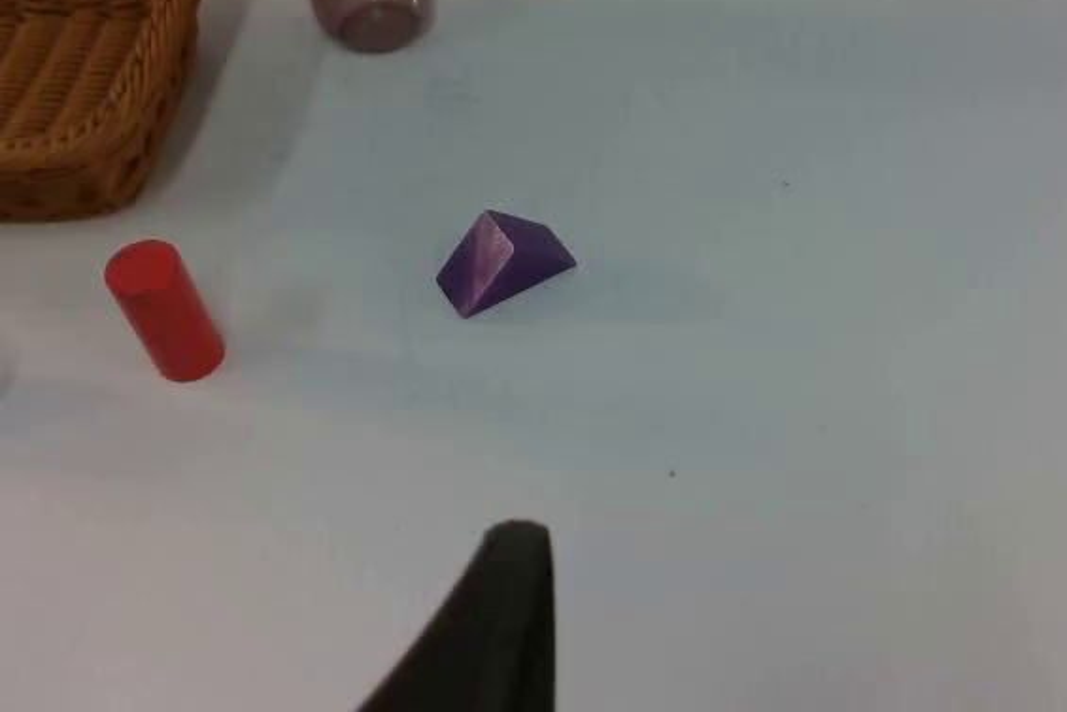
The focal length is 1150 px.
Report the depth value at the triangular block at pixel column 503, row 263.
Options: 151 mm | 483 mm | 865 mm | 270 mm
483 mm
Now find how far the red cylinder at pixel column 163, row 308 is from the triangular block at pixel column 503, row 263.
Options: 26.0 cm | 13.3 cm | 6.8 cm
13.3 cm
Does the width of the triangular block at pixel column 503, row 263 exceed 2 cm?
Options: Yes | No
Yes
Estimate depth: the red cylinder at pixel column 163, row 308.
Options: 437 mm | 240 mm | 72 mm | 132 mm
437 mm
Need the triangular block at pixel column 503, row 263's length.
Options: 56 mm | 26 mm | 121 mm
56 mm
